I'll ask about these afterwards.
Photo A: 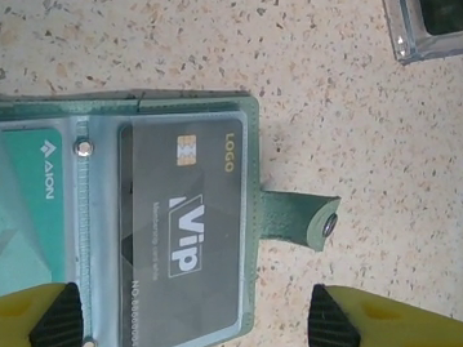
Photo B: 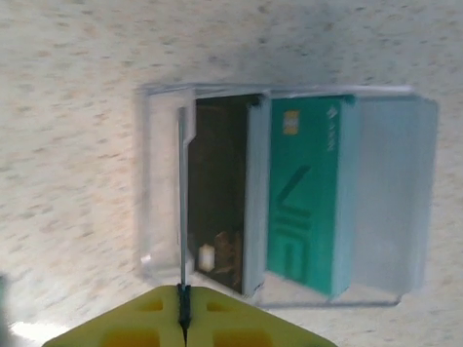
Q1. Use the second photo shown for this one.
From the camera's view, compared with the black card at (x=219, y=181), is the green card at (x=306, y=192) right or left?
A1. right

